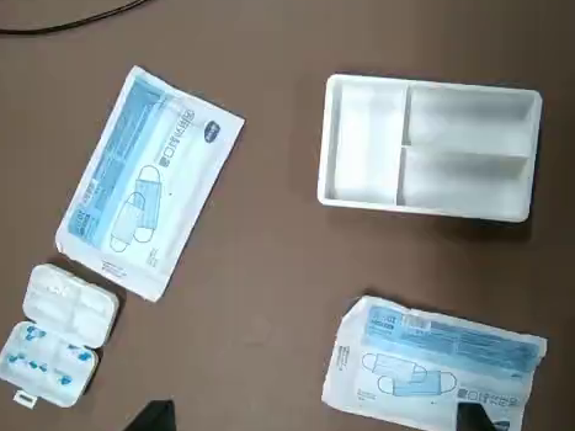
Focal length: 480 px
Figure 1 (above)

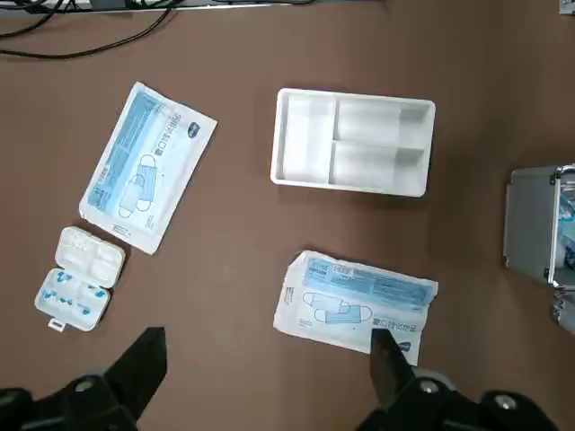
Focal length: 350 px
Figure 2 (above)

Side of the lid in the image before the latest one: left.
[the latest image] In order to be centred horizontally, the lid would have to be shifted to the right.
